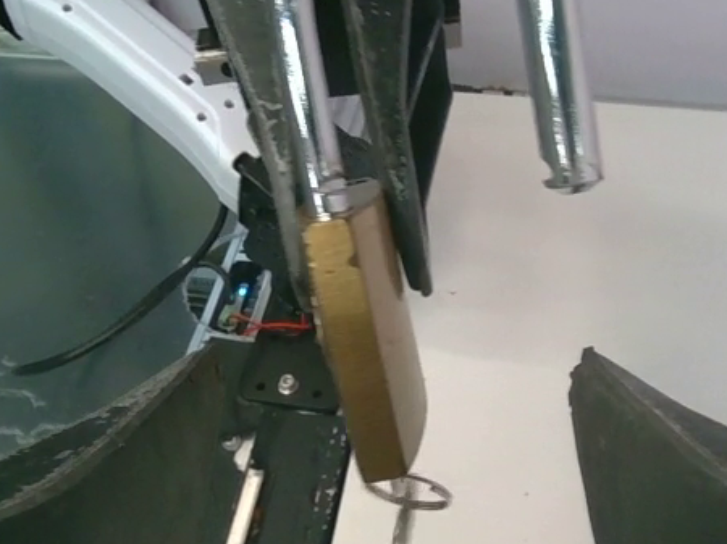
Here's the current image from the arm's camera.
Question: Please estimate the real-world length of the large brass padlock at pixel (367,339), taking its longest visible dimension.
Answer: 5.2 centimeters

